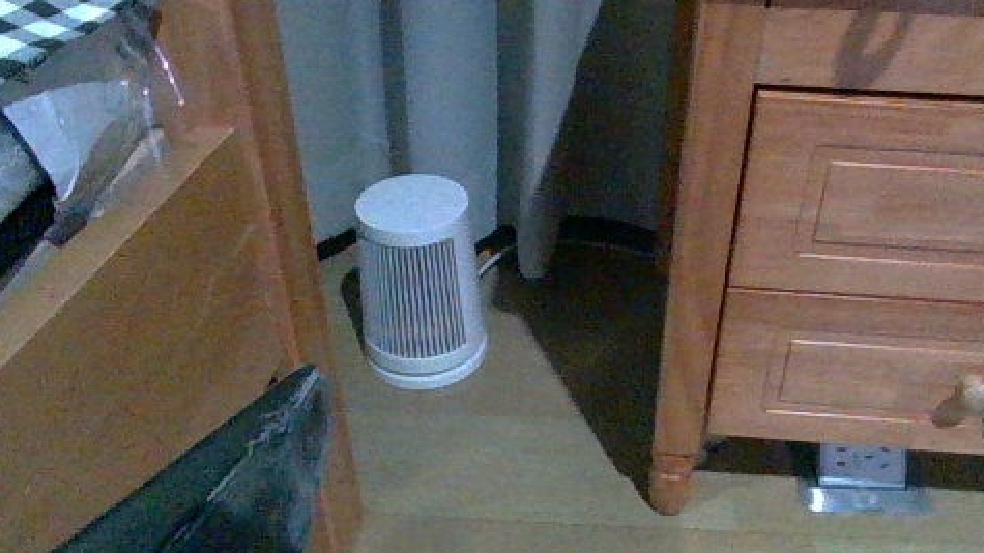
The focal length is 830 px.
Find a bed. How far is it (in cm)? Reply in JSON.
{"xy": [65, 363], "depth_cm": 30.6}
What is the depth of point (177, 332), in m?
0.388
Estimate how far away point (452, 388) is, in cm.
86.0
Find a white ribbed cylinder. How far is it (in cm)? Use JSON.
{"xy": [419, 284], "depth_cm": 81.4}
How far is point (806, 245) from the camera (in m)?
0.542
